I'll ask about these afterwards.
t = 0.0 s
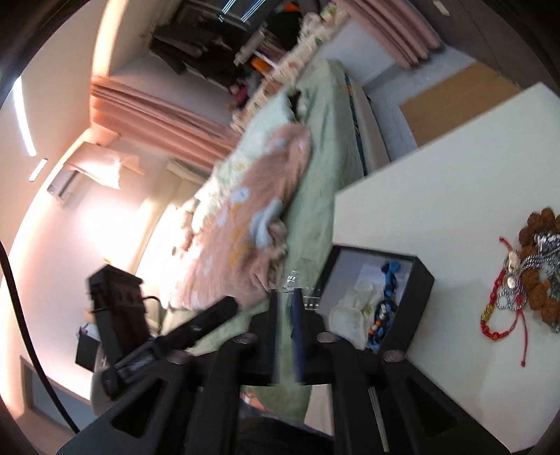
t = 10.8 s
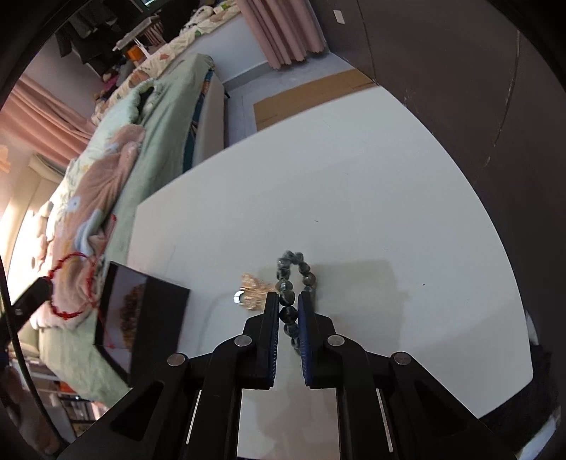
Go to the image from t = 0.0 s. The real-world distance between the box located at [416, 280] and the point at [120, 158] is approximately 102.9 in.
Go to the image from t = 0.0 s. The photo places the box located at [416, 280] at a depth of 5.6 in.
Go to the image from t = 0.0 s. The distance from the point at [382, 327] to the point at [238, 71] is 95.9 in.
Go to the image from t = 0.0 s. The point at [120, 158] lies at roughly 67.8 in from the camera.
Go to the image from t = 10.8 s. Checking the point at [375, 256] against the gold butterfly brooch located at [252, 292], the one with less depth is the point at [375, 256].
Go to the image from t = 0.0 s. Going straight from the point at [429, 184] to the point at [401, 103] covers 46.6 in.
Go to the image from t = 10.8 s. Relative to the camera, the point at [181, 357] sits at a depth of 2.6 in.
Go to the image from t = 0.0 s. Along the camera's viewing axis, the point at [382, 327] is 6.3 in out.
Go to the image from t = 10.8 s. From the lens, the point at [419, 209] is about 5.9 in away.
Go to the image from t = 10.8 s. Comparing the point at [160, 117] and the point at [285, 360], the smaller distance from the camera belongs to the point at [285, 360].
